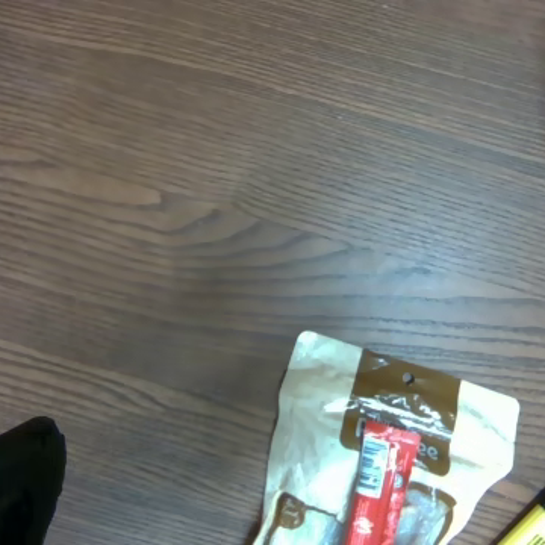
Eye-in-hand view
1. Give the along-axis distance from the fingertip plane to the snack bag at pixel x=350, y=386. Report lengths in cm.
18.1 centimeters
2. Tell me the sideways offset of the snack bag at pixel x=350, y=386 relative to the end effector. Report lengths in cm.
right 1.9 centimeters
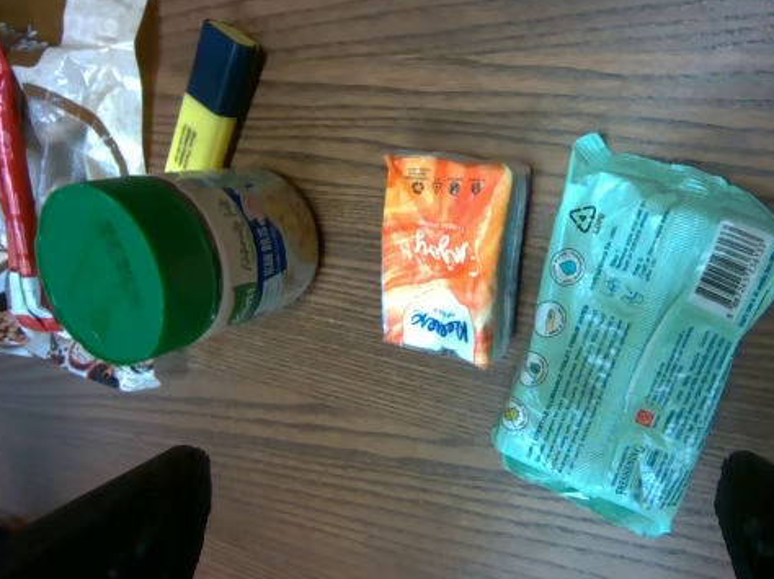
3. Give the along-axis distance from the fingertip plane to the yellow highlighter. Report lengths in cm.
16.6 centimeters
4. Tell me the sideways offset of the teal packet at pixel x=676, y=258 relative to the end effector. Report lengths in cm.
right 6.6 centimeters
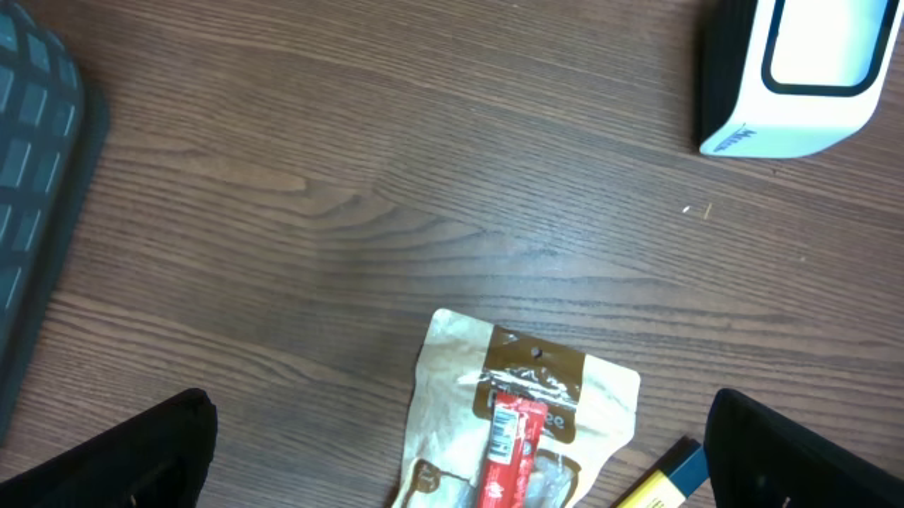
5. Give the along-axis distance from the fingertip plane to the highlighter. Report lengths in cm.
14.3 centimeters
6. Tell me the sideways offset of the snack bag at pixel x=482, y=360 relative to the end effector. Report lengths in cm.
right 1.9 centimeters
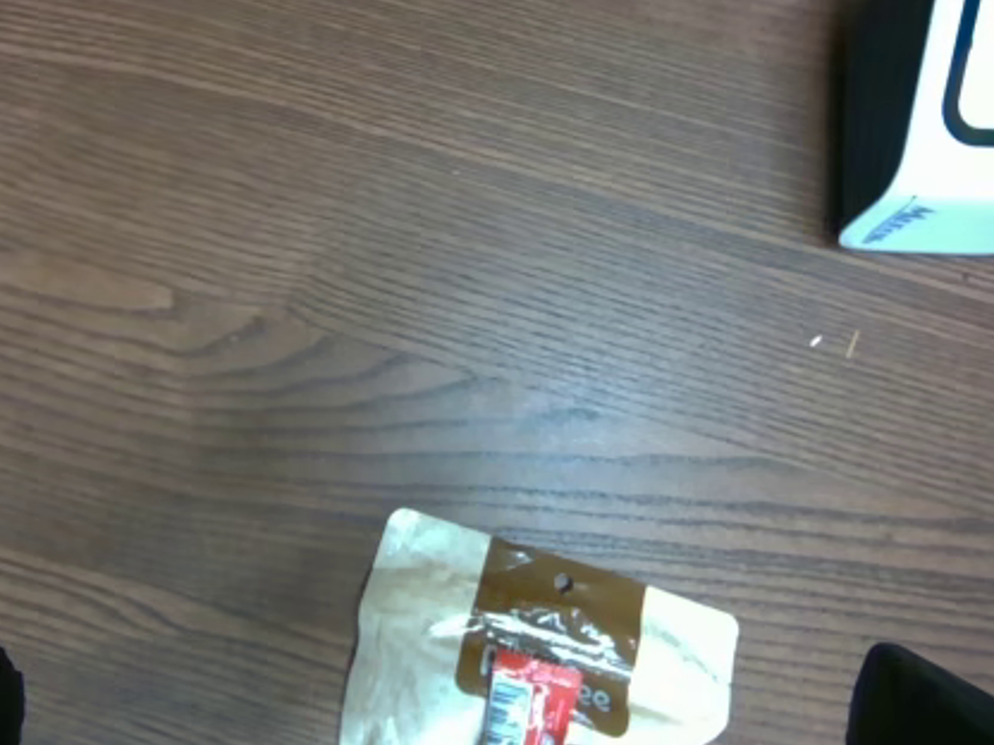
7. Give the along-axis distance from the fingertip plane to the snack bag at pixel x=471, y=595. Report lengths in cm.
18.3 centimeters
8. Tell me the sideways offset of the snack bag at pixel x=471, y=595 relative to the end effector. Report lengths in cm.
right 1.9 centimeters
